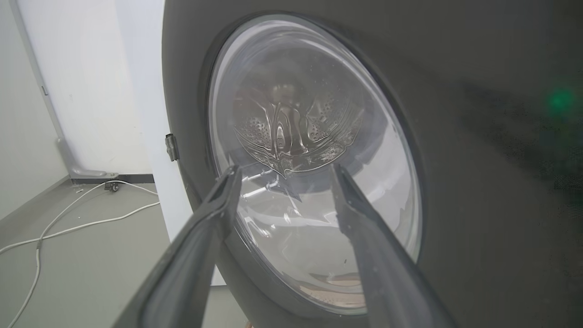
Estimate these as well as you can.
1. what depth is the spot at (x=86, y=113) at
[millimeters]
Approximately 917mm
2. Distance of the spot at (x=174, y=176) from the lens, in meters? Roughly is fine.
Approximately 0.44m
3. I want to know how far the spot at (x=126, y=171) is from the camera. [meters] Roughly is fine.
Approximately 1.05m
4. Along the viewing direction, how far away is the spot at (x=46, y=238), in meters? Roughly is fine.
Approximately 0.75m
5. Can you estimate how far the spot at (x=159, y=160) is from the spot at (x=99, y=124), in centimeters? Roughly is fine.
Approximately 79cm
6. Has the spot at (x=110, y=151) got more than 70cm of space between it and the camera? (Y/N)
Y
